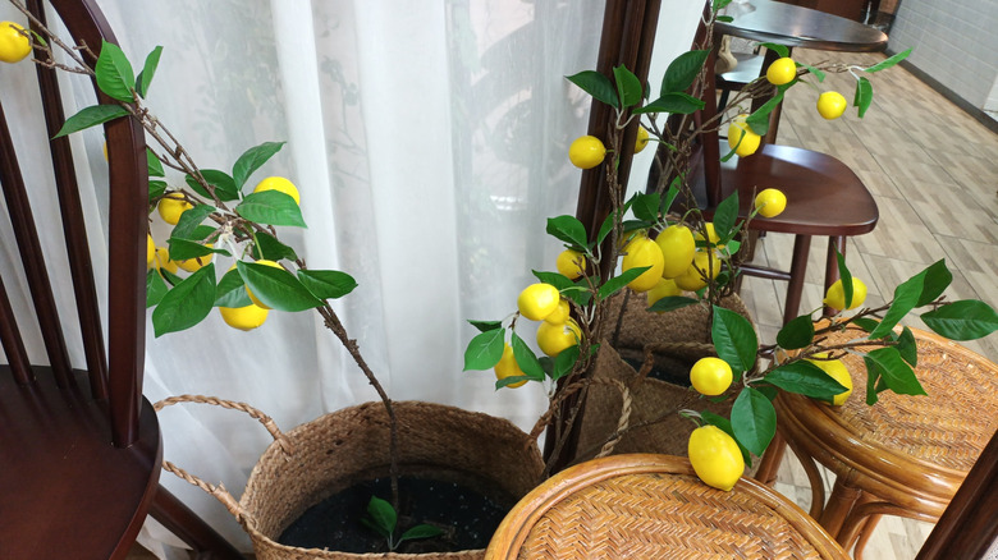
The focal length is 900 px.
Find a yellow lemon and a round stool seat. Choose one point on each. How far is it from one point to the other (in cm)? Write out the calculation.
Yellow lemon: at (715, 457), depth ≈ 105.2 cm
Round stool seat: at (895, 436), depth ≈ 119.0 cm
Offset across the image ≈ 27.1 cm
Depth offset = 119.0 − 105.2 = 13.8 cm
Distance = √(offset across the image² + depth offset²) = √(27.1² + 13.8²) = 30.4 cm
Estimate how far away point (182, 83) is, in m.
1.336
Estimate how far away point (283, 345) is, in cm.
157.5
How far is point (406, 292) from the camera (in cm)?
154.6
